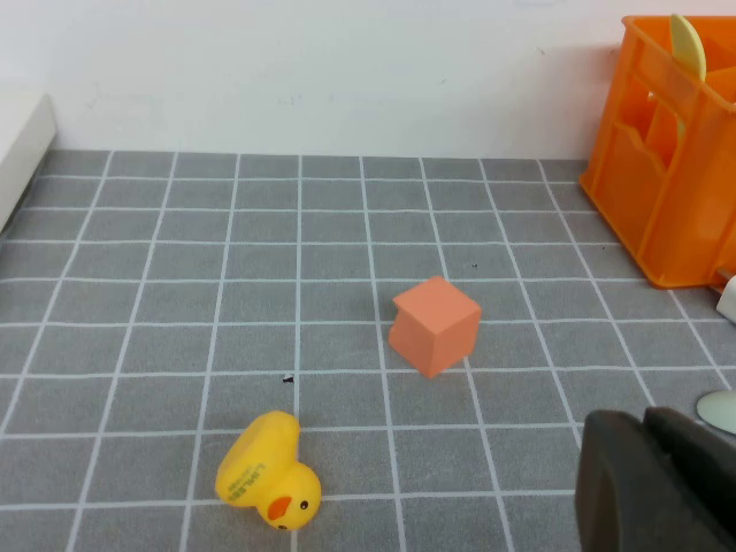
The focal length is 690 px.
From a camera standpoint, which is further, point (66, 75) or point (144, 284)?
point (66, 75)

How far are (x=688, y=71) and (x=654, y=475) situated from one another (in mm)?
407

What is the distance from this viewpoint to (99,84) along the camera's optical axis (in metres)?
0.53

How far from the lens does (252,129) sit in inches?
21.83

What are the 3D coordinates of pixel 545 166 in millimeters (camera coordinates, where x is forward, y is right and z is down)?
(585, 152, -102)

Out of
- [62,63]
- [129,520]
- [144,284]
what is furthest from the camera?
[62,63]

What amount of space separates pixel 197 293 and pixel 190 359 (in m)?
0.06

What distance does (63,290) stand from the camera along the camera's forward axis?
1.431 feet

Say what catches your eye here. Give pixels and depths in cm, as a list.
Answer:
- salmon cube [435,324]: 37.5 cm
- yellow toy duck [269,475]: 30.0 cm
- worktop [173,289]: 44.3 cm

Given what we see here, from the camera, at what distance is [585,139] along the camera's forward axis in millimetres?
573

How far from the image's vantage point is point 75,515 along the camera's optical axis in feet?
1.05

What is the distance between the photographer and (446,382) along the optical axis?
1.333 feet

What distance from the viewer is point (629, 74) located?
485mm

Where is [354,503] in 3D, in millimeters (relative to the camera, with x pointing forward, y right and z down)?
(343, -5, 106)

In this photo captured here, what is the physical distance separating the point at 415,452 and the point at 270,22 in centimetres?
31.7

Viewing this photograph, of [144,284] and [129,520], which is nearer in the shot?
[129,520]

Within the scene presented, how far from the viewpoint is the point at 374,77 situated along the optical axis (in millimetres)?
526

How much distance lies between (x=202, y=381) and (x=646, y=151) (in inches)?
12.83
